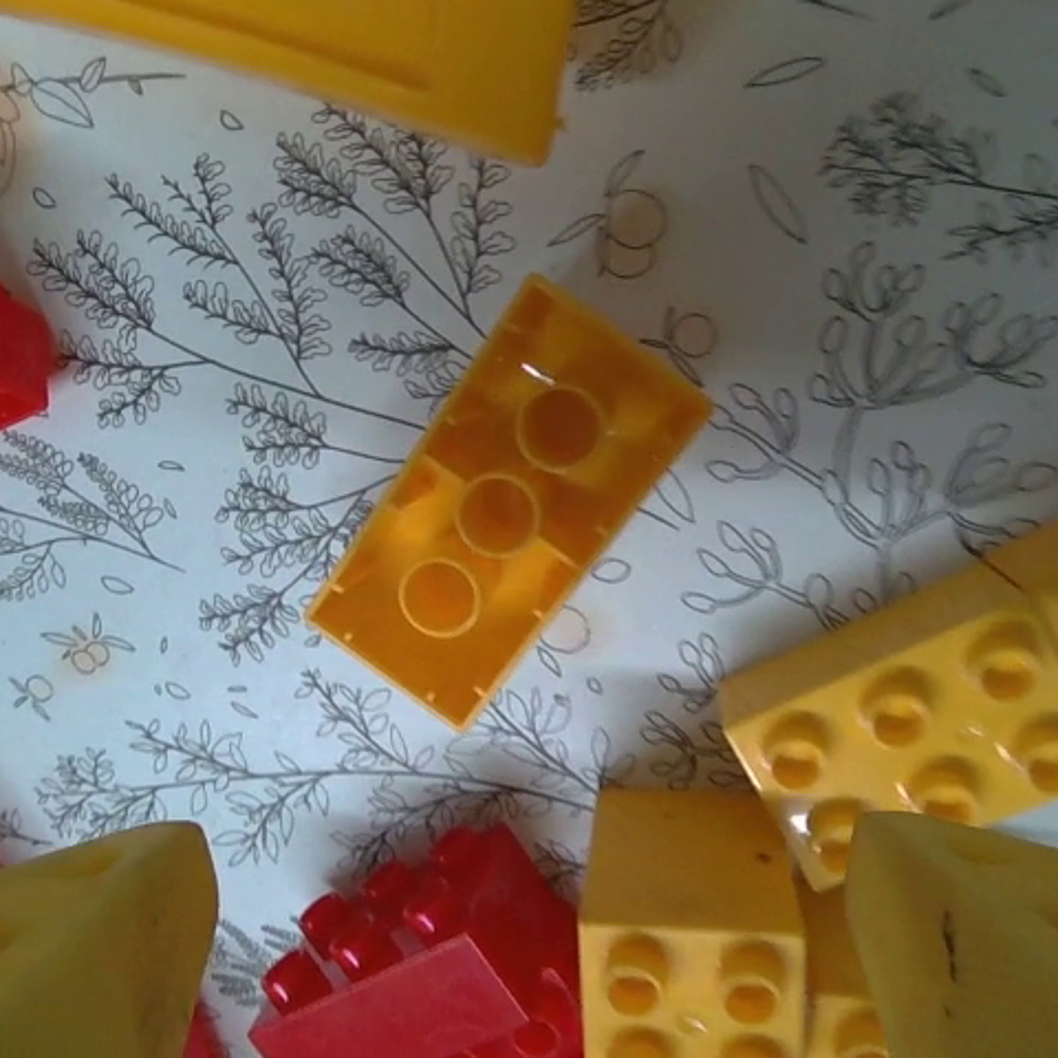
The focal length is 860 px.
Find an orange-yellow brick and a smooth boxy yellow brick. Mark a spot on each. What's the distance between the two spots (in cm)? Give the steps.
Orange-yellow brick: at (937, 706), depth ≈ 12.6 cm
Smooth boxy yellow brick: at (686, 915), depth ≈ 12.3 cm
Offset in the image plane ≈ 4.8 cm
Depth offset = 12.6 − 12.3 = 0.3 cm
Distance = √(offset in the image plane² + depth offset²) = √(4.8² + 0.3²) = 4.8 cm
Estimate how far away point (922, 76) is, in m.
0.124
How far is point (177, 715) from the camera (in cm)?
17.0
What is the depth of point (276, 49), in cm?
10.8
